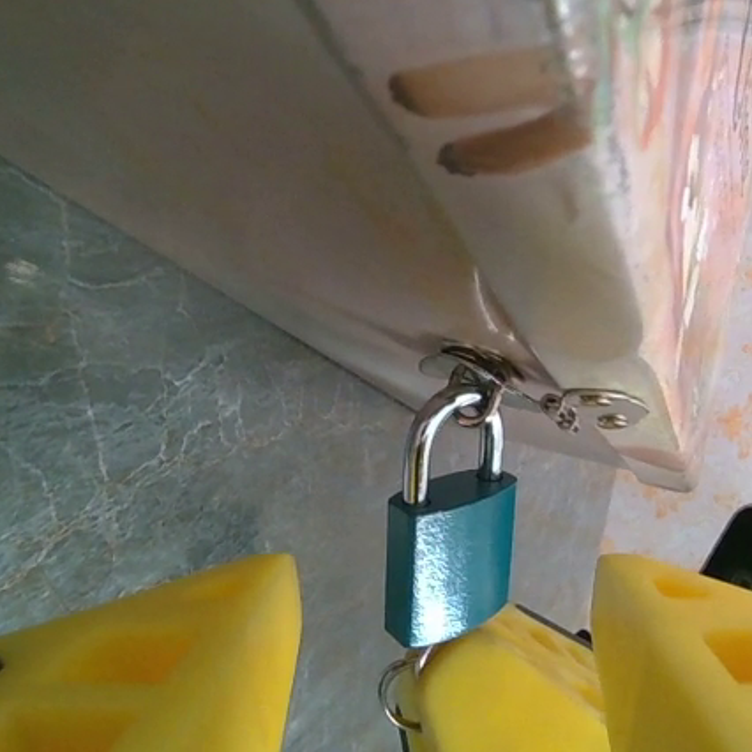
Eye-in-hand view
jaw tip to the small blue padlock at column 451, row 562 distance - 0.022 m
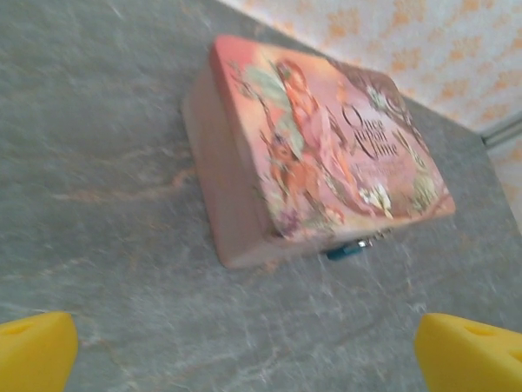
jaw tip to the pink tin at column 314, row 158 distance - 0.197 m
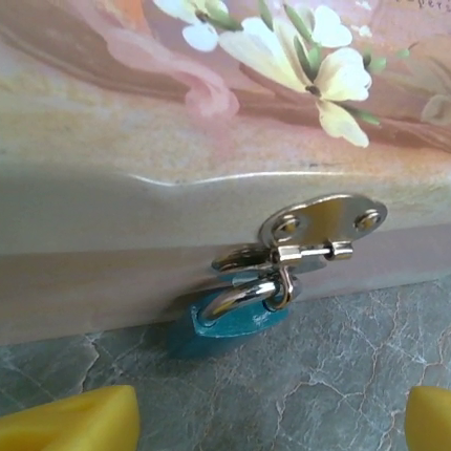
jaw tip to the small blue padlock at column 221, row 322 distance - 0.022 m
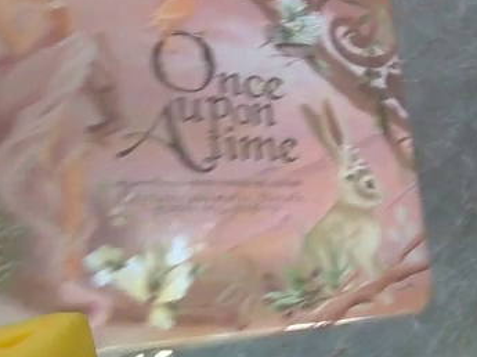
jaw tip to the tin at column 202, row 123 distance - 0.139 m
